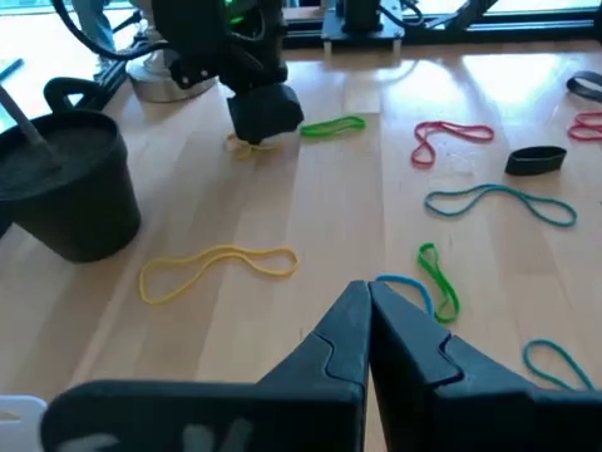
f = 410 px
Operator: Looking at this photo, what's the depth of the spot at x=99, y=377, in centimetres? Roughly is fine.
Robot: That's 30 cm.
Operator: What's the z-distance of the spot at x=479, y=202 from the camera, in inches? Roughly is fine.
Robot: It's roughly 15 in from the lens.
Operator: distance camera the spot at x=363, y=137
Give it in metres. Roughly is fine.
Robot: Its depth is about 0.48 m.
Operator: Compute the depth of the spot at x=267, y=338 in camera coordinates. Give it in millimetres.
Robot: Around 312 mm.
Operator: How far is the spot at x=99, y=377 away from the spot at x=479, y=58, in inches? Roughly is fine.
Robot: Approximately 24 in.
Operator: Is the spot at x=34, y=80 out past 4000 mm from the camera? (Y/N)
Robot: N
